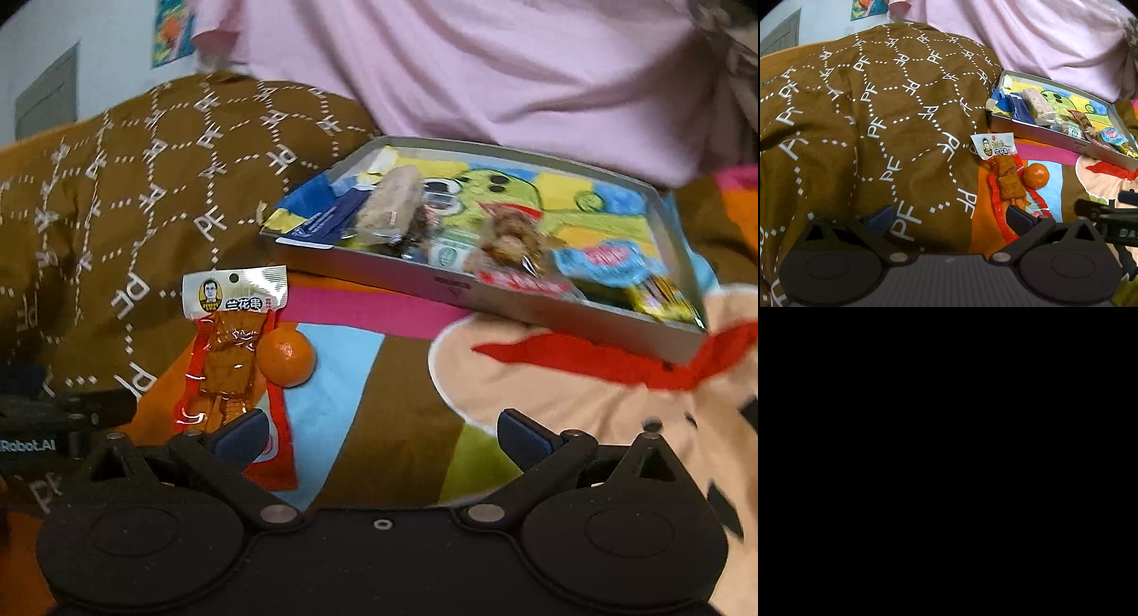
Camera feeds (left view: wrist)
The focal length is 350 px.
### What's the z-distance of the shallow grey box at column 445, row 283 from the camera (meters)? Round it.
0.23

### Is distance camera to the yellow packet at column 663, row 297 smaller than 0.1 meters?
No

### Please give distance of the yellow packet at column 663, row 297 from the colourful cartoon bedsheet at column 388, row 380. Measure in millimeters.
191

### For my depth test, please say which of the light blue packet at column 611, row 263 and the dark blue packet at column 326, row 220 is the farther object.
dark blue packet

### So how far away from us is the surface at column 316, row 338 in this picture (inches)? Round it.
9

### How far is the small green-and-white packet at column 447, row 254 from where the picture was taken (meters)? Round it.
0.24

